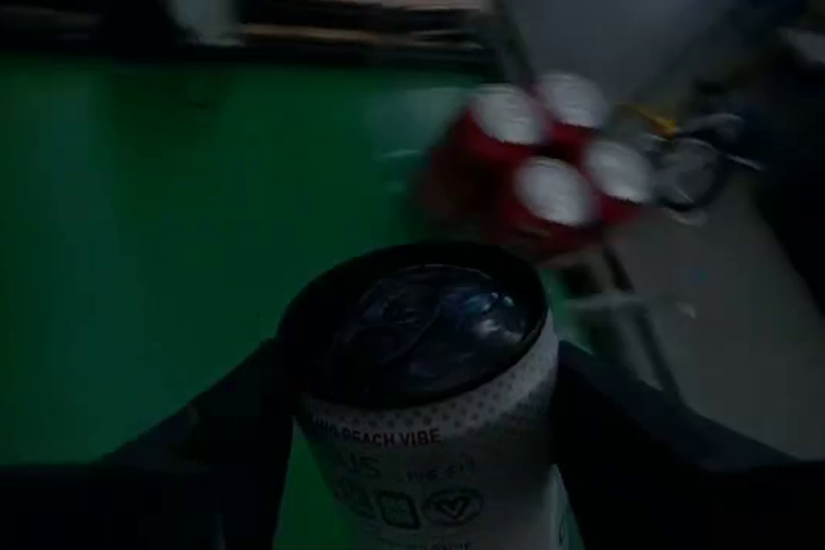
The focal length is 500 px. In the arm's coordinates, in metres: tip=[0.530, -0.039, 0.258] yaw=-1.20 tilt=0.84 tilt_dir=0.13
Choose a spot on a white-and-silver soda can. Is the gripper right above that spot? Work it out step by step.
White-and-silver soda can: pixel (427, 405)
Where the gripper would land: (408, 361)
Offset right in the picture ≈ -0.007 m (as if seen from straight overhead; perspective puts the point's pixel right of the landing spot)
Offset up in the picture ≈ -0.015 m
Picture right, in the arm's axes = (cos(yaw), sin(yaw)) = (cos(-1.20), sin(-1.20)) = (0.362, -0.932)
Picture up, in the arm's axes = (-sin(yaw), cos(yaw)) = (0.932, 0.362)
Move = offset right × picture right + offset up × picture up = -0.007 × (0.362, -0.932) + (-0.015) × (0.932, 0.362) = (-0.017, 0.001) m
Goal = tip + move = (0.530, -0.039) + (-0.017, 0.001) = (0.513, -0.038) m
Distance to move = √((-0.017)² + 0.001²) = 0.017 m
Lined up (within 0.02 m)? 0.017 < 0.02, so yes
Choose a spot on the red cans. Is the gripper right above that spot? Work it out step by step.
Red cans: pixel (543, 168)
Where the gripper would land: (408, 361)
Offset right in the picture ≈ 0.157 m
Offset up in the picture ≈ 0.189 m
Picture right, in the arm's axes = (cos(yaw), sin(yaw)) = (cos(-1.20), sin(-1.20)) = (0.362, -0.932)
Picture up, in the arm's axes = (-sin(yaw), cos(yaw)) = (0.932, 0.362)
Move = offset right × picture right + offset up × picture up = 0.157 × (0.362, -0.932) + 0.189 × (0.932, 0.362) = (0.233, -0.078) m
Goal = tip + move = (0.530, -0.039) + (0.233, -0.078) = (0.763, -0.117) m
Distance to move = √(0.233² + (-0.078)²) = 0.246 m
Lined up (within 0.02 m)? 0.246 ≥ 0.02, so no
